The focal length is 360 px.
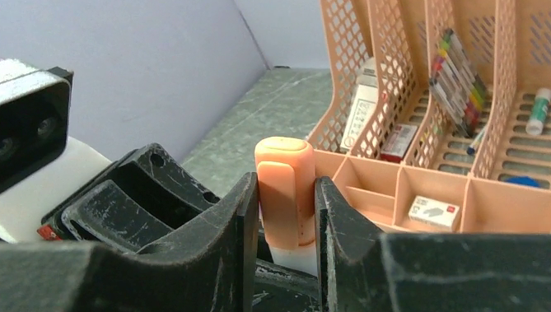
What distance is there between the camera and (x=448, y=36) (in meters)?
0.464

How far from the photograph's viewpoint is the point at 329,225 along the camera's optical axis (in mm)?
91

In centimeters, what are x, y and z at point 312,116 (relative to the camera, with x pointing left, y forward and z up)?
(-7.8, 73.5, 8.2)

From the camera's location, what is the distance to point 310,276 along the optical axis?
16.1cm

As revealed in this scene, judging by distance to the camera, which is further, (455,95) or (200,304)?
(455,95)

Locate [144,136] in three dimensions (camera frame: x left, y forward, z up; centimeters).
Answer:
(27.9, 78.8, 4.3)

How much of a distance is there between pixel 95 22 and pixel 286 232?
0.688 meters

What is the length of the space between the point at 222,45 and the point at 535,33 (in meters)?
0.654

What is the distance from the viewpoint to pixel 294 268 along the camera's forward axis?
163 mm

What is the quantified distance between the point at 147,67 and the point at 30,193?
0.656 m

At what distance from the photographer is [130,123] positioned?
759 millimetres

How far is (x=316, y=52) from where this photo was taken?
0.834 meters

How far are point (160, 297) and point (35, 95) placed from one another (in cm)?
12.5

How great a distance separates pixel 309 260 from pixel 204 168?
25.02 inches

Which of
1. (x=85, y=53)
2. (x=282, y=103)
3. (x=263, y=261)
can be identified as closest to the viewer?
(x=263, y=261)

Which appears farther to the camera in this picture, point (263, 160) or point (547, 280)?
point (263, 160)

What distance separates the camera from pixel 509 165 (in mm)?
461

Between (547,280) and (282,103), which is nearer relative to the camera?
(547,280)

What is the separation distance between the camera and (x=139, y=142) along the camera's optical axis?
0.779 m

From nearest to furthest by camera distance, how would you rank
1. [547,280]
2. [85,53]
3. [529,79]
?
[547,280] → [529,79] → [85,53]

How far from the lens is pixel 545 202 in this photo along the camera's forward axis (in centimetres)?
34.1

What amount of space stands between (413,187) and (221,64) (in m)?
0.603

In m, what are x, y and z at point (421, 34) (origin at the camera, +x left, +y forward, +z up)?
(-0.237, 0.554, 0.198)
